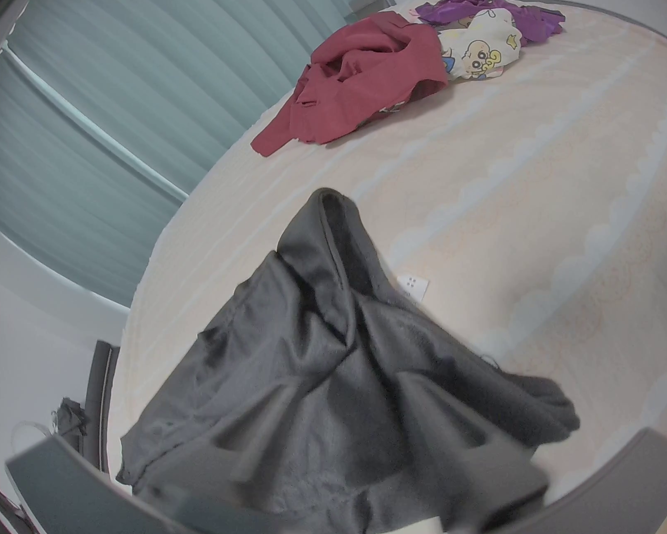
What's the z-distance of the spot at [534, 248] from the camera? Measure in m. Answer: 0.082 meters
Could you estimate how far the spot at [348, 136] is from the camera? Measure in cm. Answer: 23.6 centimeters
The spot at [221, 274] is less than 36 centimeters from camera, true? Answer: yes
